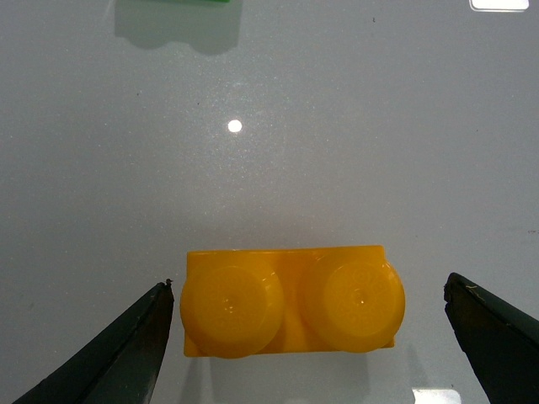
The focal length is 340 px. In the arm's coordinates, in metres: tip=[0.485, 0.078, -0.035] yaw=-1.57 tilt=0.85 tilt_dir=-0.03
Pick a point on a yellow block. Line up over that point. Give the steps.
Yellow block: pixel (251, 302)
Going straight down, the gripper lands at: (298, 277)
Error right in the image ≈ -0.014 m
Error up in the image ≈ -0.008 m
Image right, in the arm's axes = (cos(yaw), sin(yaw)) = (cos(-1.57), sin(-1.57)) = (0.001, -1.000)
Image up, in the arm's axes = (-sin(yaw), cos(yaw)) = (1.000, 0.001)
Move = error right · image right + error up · image up = -0.014 · (0.001, -1.000) + (-0.008) · (1.000, 0.001) = (-0.008, 0.014) m
Target = tip + move = (0.485, 0.078) + (-0.008, 0.014) = (0.477, 0.092) m
Length of the move = √((-0.008)² + 0.014²) = 0.016 m
Lined up before the move (within 0.02 m)? 0.016 < 0.02, so yes
